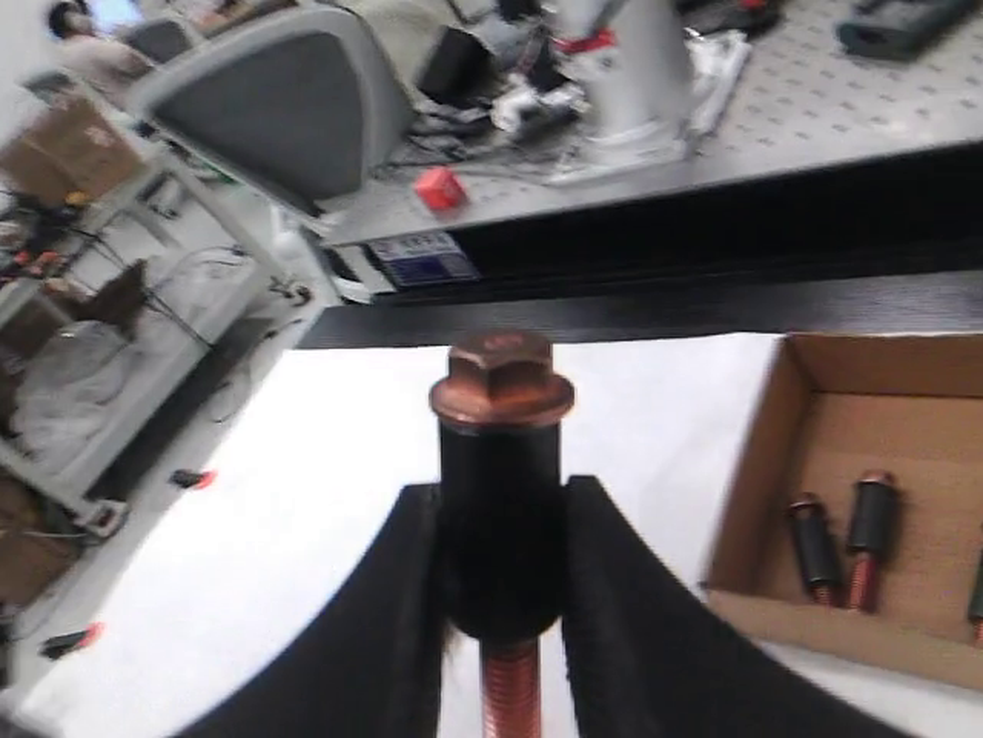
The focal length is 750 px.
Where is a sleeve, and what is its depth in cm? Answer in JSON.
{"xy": [501, 515], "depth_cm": 9.9}
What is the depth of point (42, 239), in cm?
230.1
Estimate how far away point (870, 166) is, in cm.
50.1
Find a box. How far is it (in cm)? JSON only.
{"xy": [767, 448], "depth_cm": 39.6}
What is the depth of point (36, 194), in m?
2.346
